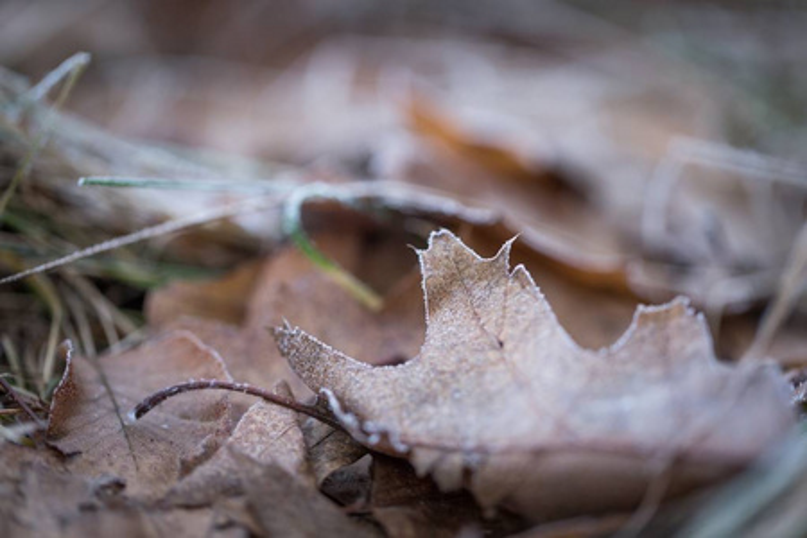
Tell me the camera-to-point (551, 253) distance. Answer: 12.2 inches.
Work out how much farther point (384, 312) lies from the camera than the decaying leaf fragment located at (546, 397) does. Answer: 3.1 inches.
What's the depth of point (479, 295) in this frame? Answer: 9.1 inches.
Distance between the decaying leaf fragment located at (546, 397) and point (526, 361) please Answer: 0.4 inches.
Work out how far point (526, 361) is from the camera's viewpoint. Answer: 8.5 inches.
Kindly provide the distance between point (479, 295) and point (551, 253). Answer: 3.3 inches.
